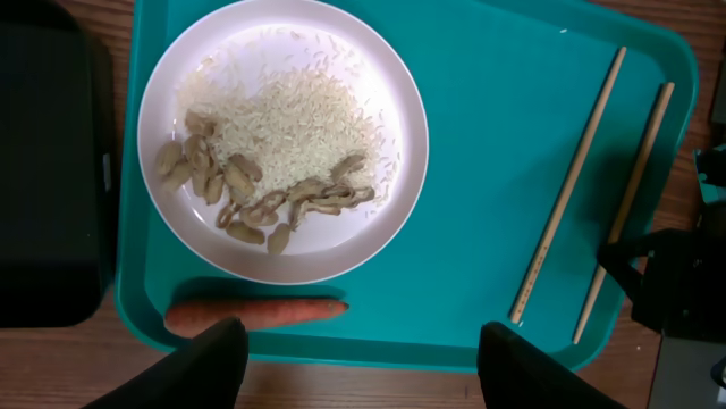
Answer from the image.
(1) Next, the distance between the spot at column 328, row 258 and the spot at column 119, row 108.
1. 17 centimetres
2. 27 centimetres
3. 67 centimetres
4. 42 centimetres
Solution: 1
(2) Report the depth value at the spot at column 328, row 258.
1. 15 centimetres
2. 8 centimetres
3. 27 centimetres
Solution: 3
(3) I'd like to know the distance between the spot at column 108, row 51 and the spot at column 303, row 220.
1. 26 centimetres
2. 16 centimetres
Solution: 2
(4) Distance, the spot at column 667, row 233 to the spot at column 169, row 364?
1. 29 centimetres
2. 17 centimetres
3. 52 centimetres
Solution: 1
(5) What depth does the camera see the spot at column 108, row 51 at?
1. 23 centimetres
2. 10 centimetres
Solution: 1
(6) What's the camera depth reading for the spot at column 667, row 233?
1. 24 centimetres
2. 15 centimetres
3. 38 centimetres
Solution: 1
(7) Is the distance from the camera to the spot at column 169, row 364 smaller than the distance from the camera to the spot at column 119, row 108?
1. Yes
2. No
Solution: 1
